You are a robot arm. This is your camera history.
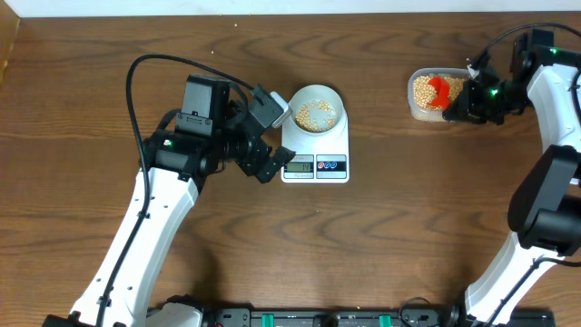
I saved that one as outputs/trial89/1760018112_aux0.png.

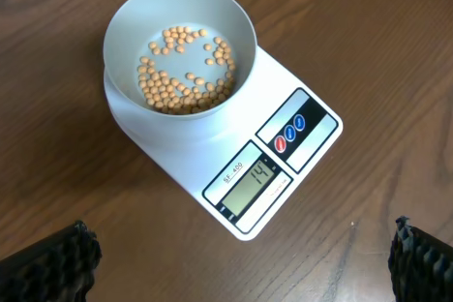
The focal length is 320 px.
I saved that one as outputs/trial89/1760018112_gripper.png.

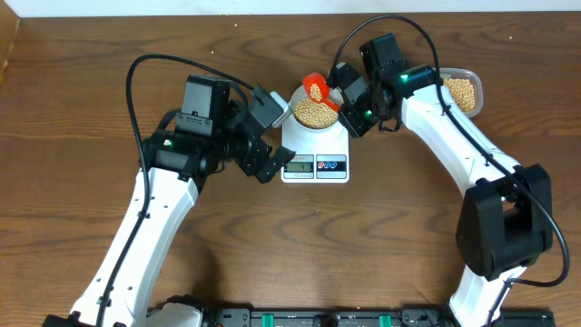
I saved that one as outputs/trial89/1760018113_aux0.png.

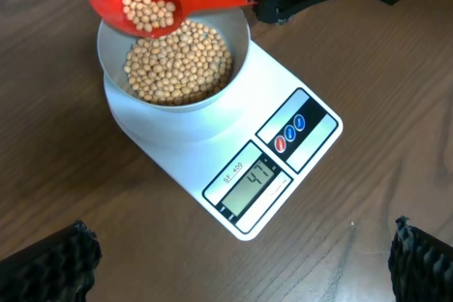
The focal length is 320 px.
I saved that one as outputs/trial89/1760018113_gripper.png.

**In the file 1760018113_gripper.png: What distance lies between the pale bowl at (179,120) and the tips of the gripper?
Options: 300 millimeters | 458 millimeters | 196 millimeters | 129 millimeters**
196 millimeters

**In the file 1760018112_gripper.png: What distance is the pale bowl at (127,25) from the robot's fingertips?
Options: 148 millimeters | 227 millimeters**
227 millimeters

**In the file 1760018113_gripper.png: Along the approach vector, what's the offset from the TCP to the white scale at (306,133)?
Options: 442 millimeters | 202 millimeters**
202 millimeters

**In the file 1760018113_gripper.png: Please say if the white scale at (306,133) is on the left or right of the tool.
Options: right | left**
right

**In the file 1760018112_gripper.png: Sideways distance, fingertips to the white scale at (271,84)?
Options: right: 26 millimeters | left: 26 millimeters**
right: 26 millimeters

